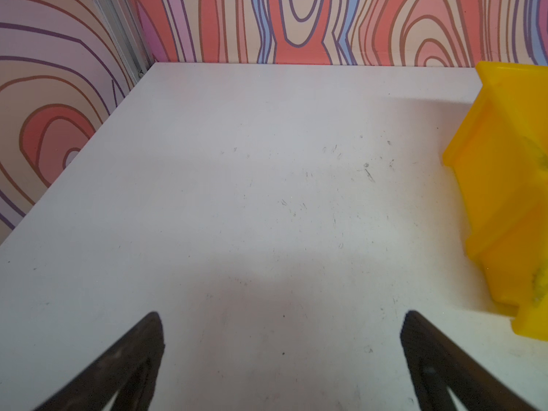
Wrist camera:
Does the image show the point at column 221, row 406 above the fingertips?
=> No.
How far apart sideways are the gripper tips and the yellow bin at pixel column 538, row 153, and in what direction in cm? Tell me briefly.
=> Roughly 14.3 cm to the right for the yellow bin.
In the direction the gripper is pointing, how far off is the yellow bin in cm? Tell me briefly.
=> 6.7 cm from the fingertips.
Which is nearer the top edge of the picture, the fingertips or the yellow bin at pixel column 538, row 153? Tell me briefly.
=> The yellow bin at pixel column 538, row 153 is nearer the top of the picture than the fingertips.
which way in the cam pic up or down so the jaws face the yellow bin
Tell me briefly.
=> In the picture, up.
